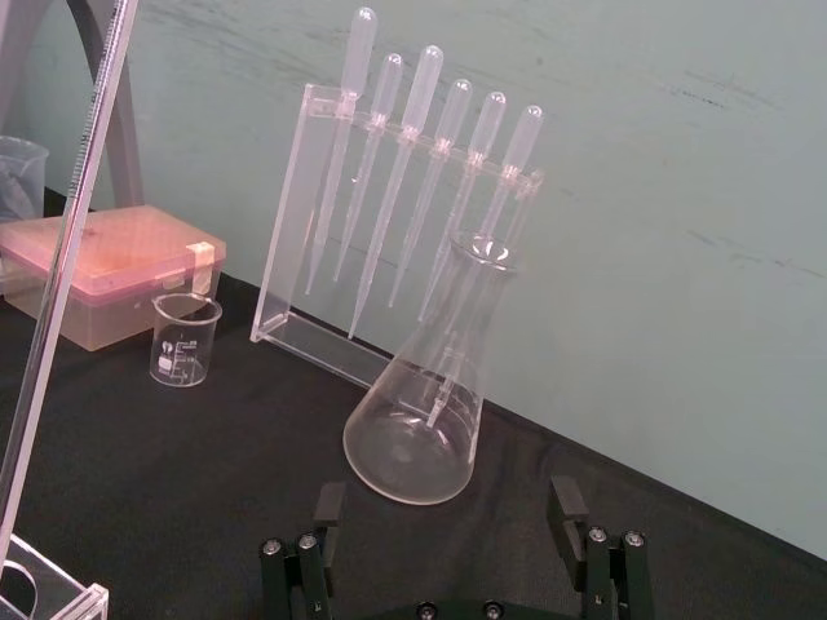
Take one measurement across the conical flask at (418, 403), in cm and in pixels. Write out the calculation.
Actual span ≈ 15.6 cm
Endpoints: (398, 500), (454, 235)
Span in the image = √((454 - 398)² + (500 - 235)²) = 271 px
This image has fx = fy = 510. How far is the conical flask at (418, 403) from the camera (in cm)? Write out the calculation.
Depth = focal length · actual span / span in the image = 510 · 15.6 / 271 = 29.4 cm
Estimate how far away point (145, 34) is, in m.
0.711
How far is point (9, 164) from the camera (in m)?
0.386
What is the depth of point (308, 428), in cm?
32.5
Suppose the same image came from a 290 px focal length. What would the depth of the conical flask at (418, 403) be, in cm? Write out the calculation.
Depth = focal length · actual span / span in the image = 290 · 15.6 / 271 = 16.7 cm
